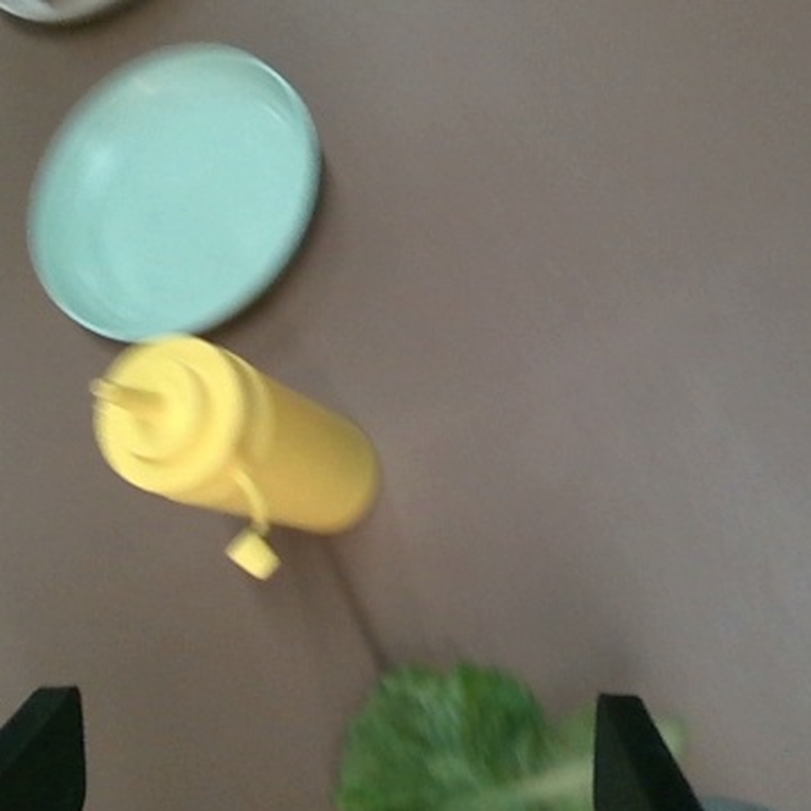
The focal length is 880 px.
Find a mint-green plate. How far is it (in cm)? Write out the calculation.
Pixel: (176, 188)
Edge pixels: (61, 307), (284, 84)
Size in the image = √((284 - 61)² + (307 - 84)²) = 315 px
True size ≈ 19.8 cm
Depth = focal length · true size / size in the image = 880 · 19.8 / 315 = 55.3 cm
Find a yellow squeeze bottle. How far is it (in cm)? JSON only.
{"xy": [197, 426], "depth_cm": 31.7}
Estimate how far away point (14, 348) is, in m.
0.58
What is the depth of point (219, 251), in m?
0.54
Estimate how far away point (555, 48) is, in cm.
51.2
